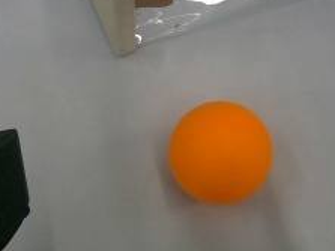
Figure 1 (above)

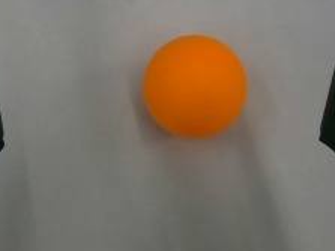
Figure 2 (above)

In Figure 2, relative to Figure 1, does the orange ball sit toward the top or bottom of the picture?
top
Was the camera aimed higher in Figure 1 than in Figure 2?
yes
